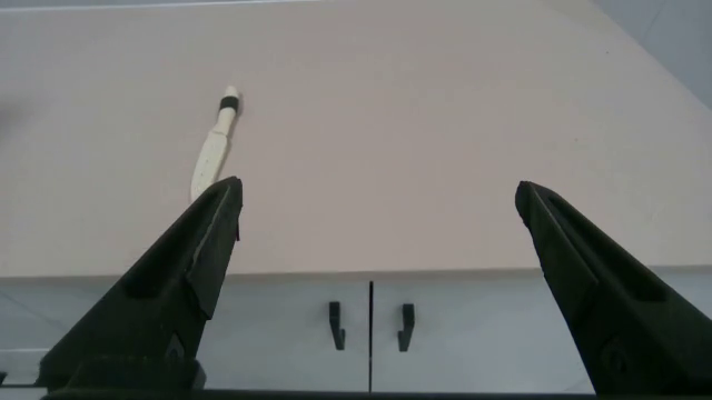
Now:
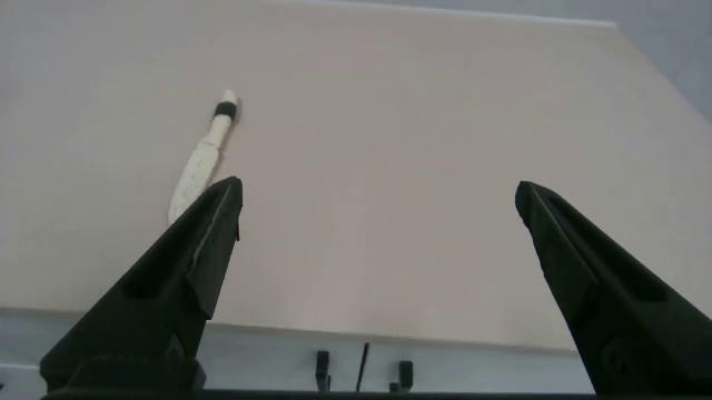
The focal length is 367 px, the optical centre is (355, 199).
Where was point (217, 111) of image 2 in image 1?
[222, 105]
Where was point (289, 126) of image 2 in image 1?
[289, 112]
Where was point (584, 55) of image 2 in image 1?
[558, 27]
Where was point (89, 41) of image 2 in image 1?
[100, 54]
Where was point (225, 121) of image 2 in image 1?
[230, 113]
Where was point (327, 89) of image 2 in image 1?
[321, 78]
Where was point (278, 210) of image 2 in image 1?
[285, 184]
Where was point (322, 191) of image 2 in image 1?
[322, 165]
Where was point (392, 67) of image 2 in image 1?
[379, 53]
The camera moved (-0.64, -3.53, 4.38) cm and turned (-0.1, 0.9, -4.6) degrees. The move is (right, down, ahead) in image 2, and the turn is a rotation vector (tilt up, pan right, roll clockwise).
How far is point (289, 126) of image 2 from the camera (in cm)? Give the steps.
In image 1: (289, 112)
Lens distortion: small
Without the rotation = (289, 112) rotated by (0.1, -0.9, 4.6) degrees = (290, 106)
Shift in y = 106 - 126 = -20 px
Pixels from centre = 106 - 199 = -93 px
Depth = (focal length * move down - pixels from centre * move ahead) / shift = (367 * (-3.53) - (-93) * 4.38) / (-20) = (-1295.51 - (-407.34)) / (-20) = -888.17 / (-20) = 44.4 cm
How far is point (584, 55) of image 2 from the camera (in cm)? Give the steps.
In image 1: (558, 27)
Lens distortion: small
Without the rotation = (558, 27) rotated by (0.1, -0.9, 4.6) degrees = (564, 44)
Shift in x = 564 - 584 = -20 px
Pixels from centre = 564 - 355 = 209 px
Depth = (focal length * move right - pixels from centre * move ahead) / shift = (367 * (-0.64) - 209 * 4.38) / (-20) = (-234.88 - 915.42) / (-20) = -1150.3 / (-20) = 57.5 cm
